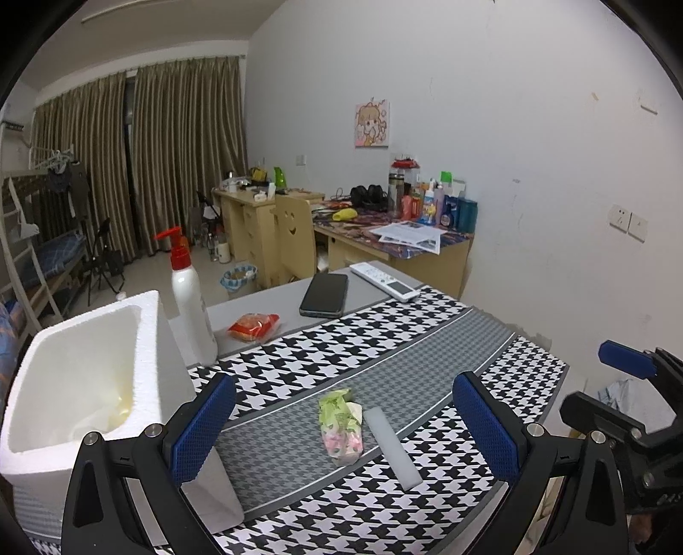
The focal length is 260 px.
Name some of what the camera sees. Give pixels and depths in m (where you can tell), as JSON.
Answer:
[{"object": "white foam strip", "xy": [393, 448], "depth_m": 0.231}, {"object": "bottle", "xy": [190, 299], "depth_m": 0.280}, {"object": "green-and-pink packet", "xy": [340, 426], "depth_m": 0.232}, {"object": "foam box", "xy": [86, 376]}]

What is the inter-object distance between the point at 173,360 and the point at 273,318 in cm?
22.4

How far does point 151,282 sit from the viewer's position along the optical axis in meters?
2.102

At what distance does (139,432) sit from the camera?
83 millimetres

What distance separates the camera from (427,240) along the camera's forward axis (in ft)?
2.788

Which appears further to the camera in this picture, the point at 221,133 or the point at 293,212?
the point at 221,133

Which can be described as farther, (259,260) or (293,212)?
(259,260)

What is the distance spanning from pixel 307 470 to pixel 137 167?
3.649 m

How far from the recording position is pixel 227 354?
356 mm

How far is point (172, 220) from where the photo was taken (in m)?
2.782

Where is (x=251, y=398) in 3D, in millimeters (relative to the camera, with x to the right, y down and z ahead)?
(-112, 122, 291)

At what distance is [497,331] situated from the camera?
1.356ft

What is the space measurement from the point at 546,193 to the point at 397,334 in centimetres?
86.7

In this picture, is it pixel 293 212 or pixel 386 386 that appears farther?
pixel 293 212

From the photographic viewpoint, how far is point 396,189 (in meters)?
1.107

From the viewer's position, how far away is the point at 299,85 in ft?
5.455

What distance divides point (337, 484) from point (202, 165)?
144.29 inches

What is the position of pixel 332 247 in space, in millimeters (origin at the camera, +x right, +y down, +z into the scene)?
(-44, -195, 1011)
